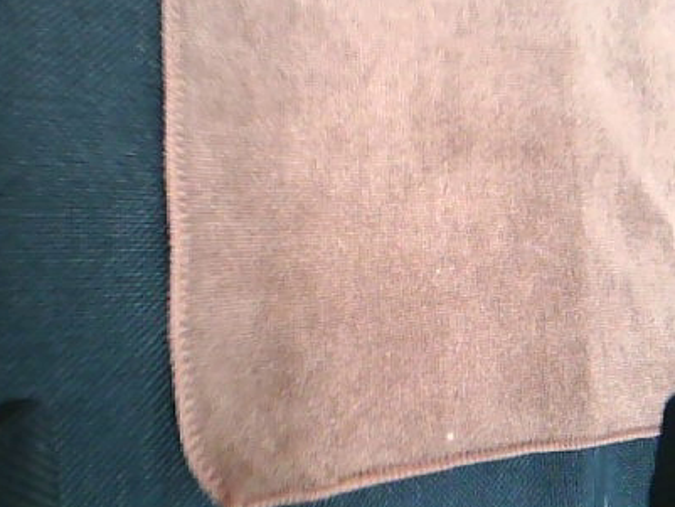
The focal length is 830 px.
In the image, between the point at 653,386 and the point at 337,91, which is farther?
the point at 653,386

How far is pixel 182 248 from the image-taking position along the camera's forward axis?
21.5 cm

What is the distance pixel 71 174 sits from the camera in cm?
20.1

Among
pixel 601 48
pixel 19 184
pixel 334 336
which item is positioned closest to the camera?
pixel 19 184

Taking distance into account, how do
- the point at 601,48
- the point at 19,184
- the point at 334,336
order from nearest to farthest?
1. the point at 19,184
2. the point at 334,336
3. the point at 601,48

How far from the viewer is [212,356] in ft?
0.714

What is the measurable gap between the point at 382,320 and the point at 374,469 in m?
0.044

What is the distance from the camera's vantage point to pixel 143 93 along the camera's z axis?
8.37 inches

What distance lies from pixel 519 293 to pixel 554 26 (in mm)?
101

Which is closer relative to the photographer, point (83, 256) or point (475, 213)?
point (83, 256)

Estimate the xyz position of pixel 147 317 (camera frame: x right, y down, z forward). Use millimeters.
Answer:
(-48, 16, 209)

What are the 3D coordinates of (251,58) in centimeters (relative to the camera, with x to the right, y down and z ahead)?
(-2.4, -5.4, 23.1)

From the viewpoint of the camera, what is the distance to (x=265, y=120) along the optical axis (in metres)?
0.232

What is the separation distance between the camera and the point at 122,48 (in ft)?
0.690

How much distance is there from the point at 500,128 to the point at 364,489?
12.8 centimetres

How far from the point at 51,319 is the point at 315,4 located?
0.117m

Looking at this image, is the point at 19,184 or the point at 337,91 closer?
the point at 19,184

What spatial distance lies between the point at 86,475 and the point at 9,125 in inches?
3.29

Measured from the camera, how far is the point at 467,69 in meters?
0.278

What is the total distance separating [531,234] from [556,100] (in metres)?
0.052

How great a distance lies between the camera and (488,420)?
27.4cm

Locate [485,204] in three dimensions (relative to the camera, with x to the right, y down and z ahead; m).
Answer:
(0.050, -0.017, 0.279)

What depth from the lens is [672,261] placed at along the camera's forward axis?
13.30 inches
